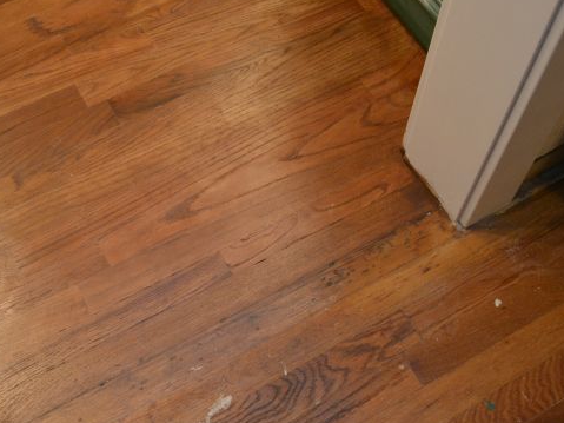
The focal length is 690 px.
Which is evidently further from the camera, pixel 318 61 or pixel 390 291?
pixel 318 61

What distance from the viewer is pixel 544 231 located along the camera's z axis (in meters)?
1.26

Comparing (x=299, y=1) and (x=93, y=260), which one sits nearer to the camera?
(x=93, y=260)

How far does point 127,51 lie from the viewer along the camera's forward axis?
145 cm

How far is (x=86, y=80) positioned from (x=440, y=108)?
0.74 meters

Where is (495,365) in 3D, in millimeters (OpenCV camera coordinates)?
(350, 254, 1147)

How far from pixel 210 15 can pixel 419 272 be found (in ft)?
2.36

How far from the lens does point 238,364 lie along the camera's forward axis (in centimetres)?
115

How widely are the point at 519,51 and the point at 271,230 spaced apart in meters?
0.55

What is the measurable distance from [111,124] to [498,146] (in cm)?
75

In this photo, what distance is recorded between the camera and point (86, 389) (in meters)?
1.13

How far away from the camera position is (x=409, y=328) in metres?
1.18

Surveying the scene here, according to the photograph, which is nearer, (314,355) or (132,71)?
(314,355)

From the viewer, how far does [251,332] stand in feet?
3.85

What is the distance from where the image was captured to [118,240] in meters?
1.26

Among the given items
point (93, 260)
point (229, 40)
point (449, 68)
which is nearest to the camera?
point (449, 68)

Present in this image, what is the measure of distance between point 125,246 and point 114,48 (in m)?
0.46

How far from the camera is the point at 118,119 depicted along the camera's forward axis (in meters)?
1.38

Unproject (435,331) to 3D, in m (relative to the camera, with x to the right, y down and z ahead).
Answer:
(0.26, 0.20, 1.18)

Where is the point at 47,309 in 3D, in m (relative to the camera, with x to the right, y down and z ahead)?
(-0.41, 0.17, 1.20)

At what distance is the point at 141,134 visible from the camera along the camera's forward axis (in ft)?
4.47

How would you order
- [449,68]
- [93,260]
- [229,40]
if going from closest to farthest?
[449,68] < [93,260] < [229,40]

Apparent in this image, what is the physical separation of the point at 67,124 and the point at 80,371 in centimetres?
51
